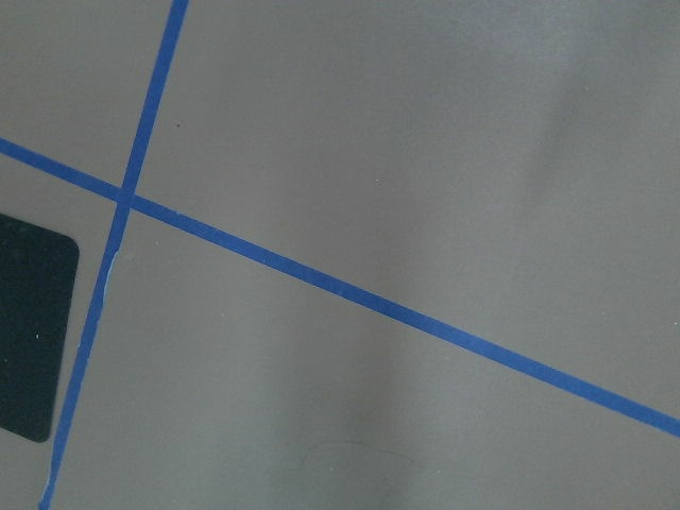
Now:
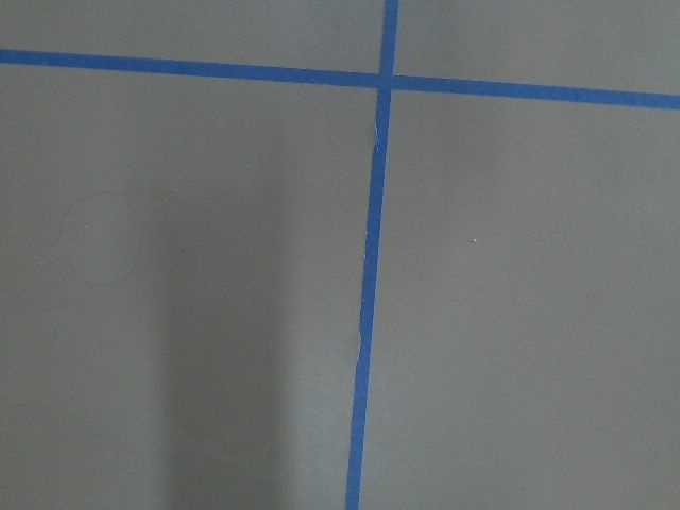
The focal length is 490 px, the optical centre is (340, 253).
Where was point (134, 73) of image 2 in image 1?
[417, 330]
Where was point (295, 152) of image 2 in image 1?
[569, 468]
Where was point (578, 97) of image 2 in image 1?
out of view
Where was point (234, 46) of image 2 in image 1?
[543, 337]
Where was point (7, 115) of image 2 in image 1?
[266, 327]
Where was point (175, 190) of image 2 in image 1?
[421, 459]
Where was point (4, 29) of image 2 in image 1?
[286, 237]
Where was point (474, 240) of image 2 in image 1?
out of view
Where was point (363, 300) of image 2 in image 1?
out of view
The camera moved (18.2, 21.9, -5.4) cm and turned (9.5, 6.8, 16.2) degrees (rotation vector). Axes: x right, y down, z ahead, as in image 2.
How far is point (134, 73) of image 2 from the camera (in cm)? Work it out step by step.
In image 1: (417, 330)
Lens distortion: small
Without the rotation = (417, 330) rotated by (-9.5, -6.8, -16.2) degrees = (391, 396)
Disparity in y = 396 − 73 = 323 px
Pixels from centre = 396 − 253 = 143 px
Depth = (focal length × move down − pixels from centre × move ahead) ÷ disparity = (490 × 21.9 − 143 × (-5.4)) ÷ 323 = (10731 − (-772.2)) ÷ 323 = 11503.2 ÷ 323 = 35.6 cm
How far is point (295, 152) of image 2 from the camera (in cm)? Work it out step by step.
In image 1: (569, 468)
Lens distortion: small
Without the rotation = (569, 468) rotated by (-9.5, -6.8, -16.2) degrees = (579, 488)
Disparity in y = 488 − 152 = 336 px
Pixels from centre = 488 − 253 = 235 px
Depth = (focal length × move down − pixels from centre × move ahead) ÷ disparity = (490 × 21.9 − 235 × (-5.4)) ÷ 336 = (10731 − (-1269)) ÷ 336 = 12000 ÷ 336 = 35.7 cm
